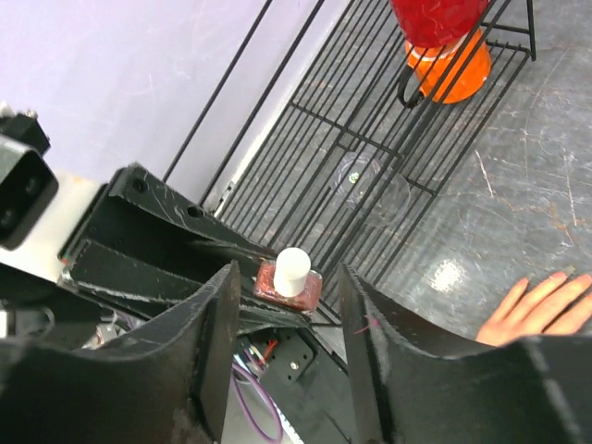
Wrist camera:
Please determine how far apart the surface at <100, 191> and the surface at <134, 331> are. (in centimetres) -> approx. 14.5 cm
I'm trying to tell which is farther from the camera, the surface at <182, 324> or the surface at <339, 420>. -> the surface at <339, 420>
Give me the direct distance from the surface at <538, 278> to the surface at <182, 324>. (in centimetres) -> approx. 43.2 cm
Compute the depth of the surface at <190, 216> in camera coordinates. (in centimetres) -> approx. 20.3 cm
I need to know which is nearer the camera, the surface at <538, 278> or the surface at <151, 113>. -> the surface at <538, 278>
